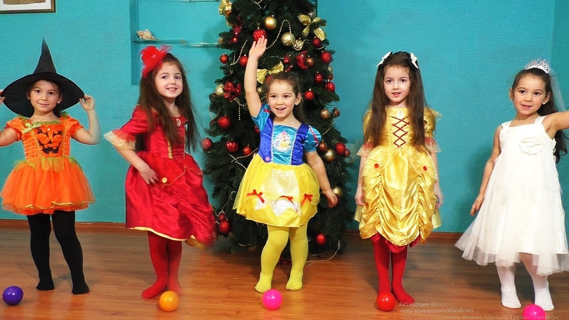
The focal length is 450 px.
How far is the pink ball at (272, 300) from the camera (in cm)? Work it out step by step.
Opposite edges: (261, 299), (282, 299)
Actual size ≈ 11.0 cm
Size in the image = 282 - 261 = 21 px
Distance from the camera = focal length · actual size / size in the image = 450 · 11.0 / 21 = 235.7 cm
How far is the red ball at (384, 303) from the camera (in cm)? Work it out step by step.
Opposite edges: (376, 302), (396, 302)
Actual size ≈ 10.5 cm
Size in the image = 396 - 376 = 20 px
Distance from the camera = focal length · actual size / size in the image = 450 · 10.5 / 20 = 236.2 cm
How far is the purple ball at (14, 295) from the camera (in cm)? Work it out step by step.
Opposite edges: (1, 295), (23, 295)
Actual size ≈ 11.4 cm
Size in the image = 23 - 1 = 22 px
Distance from the camera = focal length · actual size / size in the image = 450 · 11.4 / 22 = 233.2 cm
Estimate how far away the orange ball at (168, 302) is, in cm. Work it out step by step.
Opposite edges: (169, 290), (169, 312)
Actual size ≈ 11.0 cm
Size in the image = 312 - 290 = 22 px
Distance from the camera = focal length · actual size / size in the image = 450 · 11.0 / 22 = 225.0 cm
